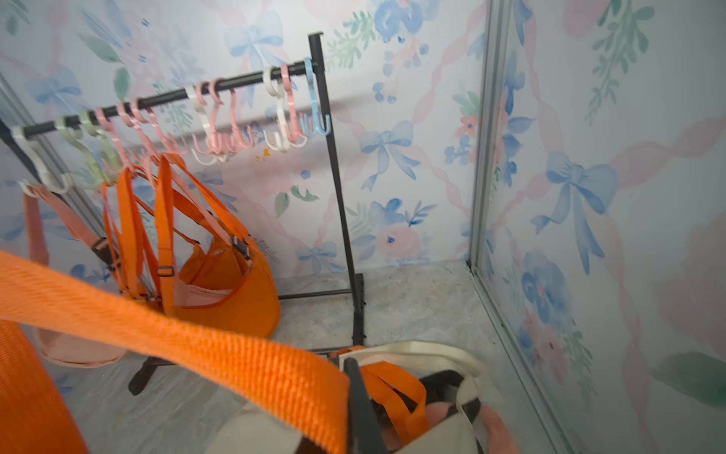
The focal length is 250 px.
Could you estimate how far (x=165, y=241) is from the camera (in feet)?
1.688

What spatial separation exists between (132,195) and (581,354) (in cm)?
84.3

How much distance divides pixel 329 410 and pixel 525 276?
620mm

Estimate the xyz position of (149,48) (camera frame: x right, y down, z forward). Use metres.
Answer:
(-0.477, -0.405, 0.615)

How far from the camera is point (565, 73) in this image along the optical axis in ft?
1.240

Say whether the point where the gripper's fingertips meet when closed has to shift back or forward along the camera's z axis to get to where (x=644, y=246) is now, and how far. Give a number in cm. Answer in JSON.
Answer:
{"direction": "forward", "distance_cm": 19.3}

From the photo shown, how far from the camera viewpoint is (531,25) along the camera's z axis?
0.440 metres

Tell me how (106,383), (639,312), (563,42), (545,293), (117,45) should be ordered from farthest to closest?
1. (106,383)
2. (117,45)
3. (545,293)
4. (563,42)
5. (639,312)

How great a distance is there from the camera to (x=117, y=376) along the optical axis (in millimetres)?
699

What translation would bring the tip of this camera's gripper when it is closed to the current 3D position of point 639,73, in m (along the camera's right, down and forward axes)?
(0.315, -0.205, 0.178)

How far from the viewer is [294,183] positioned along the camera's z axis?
2.482 ft

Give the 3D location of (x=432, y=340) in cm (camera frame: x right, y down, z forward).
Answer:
(21.4, 26.3, 63.3)

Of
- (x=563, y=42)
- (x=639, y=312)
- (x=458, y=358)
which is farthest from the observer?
(x=458, y=358)

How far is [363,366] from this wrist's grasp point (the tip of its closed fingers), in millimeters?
520

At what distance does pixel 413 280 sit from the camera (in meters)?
0.813

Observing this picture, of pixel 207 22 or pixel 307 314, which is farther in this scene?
pixel 307 314

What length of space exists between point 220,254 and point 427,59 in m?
0.696

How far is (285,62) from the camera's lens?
612 mm

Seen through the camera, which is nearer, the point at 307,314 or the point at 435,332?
the point at 435,332

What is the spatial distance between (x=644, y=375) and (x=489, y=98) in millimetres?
528

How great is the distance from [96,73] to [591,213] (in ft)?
3.548

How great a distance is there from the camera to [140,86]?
653mm

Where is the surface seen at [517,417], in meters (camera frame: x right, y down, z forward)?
(0.321, 0.333, 0.476)

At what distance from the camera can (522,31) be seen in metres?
0.469

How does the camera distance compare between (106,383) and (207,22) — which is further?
(106,383)

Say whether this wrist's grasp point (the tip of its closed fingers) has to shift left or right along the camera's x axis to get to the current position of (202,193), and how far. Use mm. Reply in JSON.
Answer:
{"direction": "left", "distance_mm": 308}

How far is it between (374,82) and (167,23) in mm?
497
